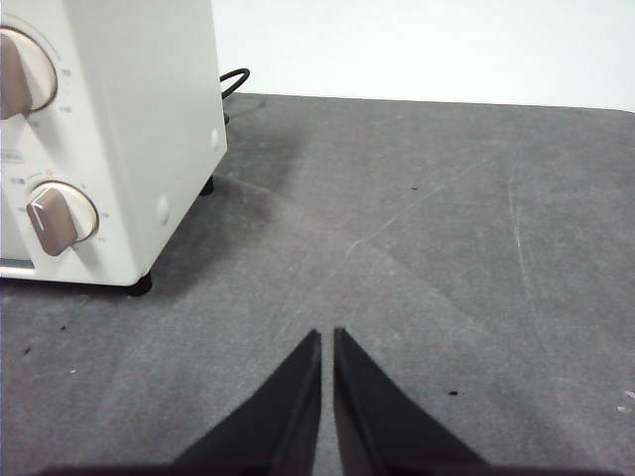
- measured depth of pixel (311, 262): 13.3 inches
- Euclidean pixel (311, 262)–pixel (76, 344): 6.3 inches
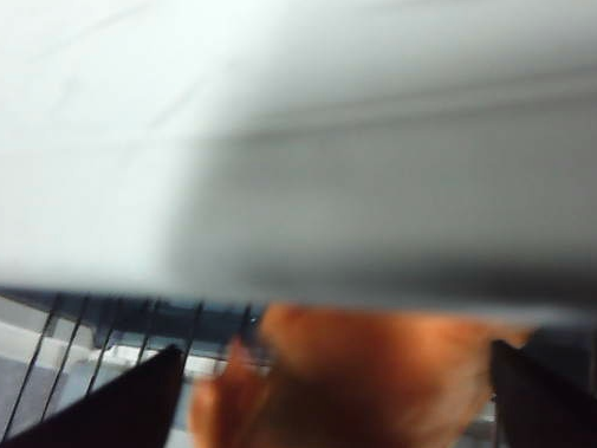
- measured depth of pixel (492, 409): 7.3 inches
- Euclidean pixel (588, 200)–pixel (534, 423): 1.9 inches
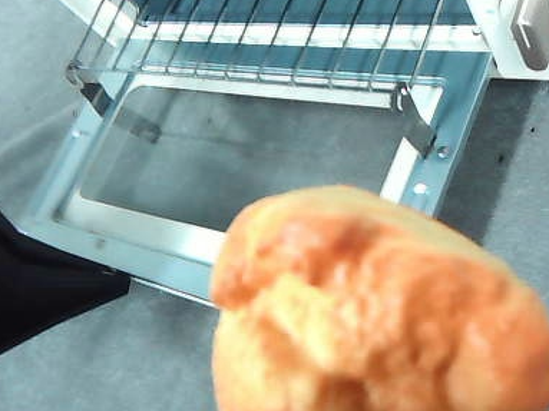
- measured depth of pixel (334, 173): 15.3 inches
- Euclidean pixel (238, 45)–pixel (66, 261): 6.8 inches
